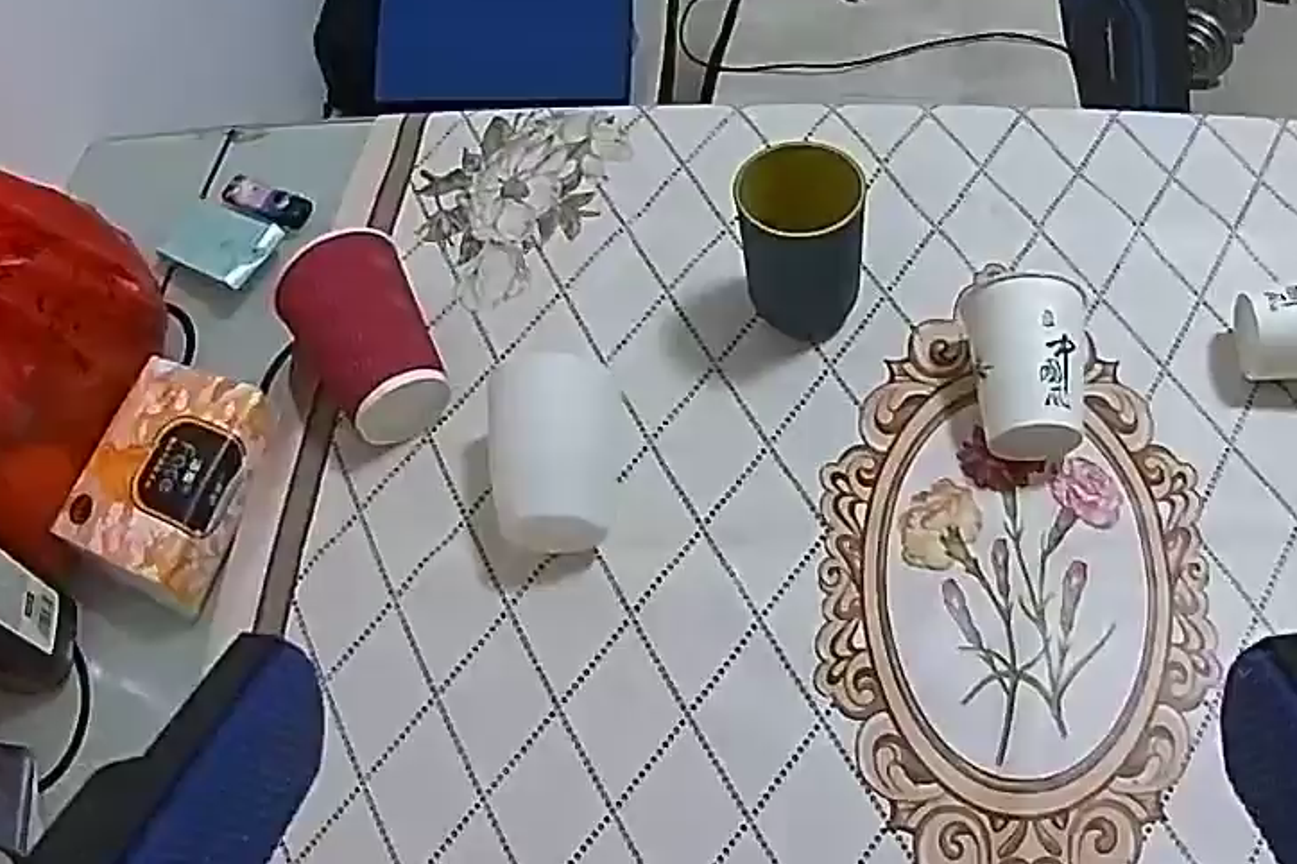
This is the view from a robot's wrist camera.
If the plain white cup @ column 549, row 450 slid into the dark green cup @ column 799, row 241, which way would the dark green cup @ column 799, row 241 get knocked from the camera's view, right or left?
A. right B. left
A. right
Suppose the picture is reflected across a vertical line. Would the dark green cup @ column 799, row 241 then sit to the right or left of the white printed cup @ column 1029, row 361?
A. left B. right
B. right
From the camera's view, to catch the plain white cup @ column 549, row 450 before it topples sideways into the white printed cup @ column 1029, row 361, put the support on its right or left side?
A. right B. left
A. right
Would lifting the red paper cup @ column 360, row 334 straight up in the picture leave it on the right side of the image?
A. yes B. no
B. no
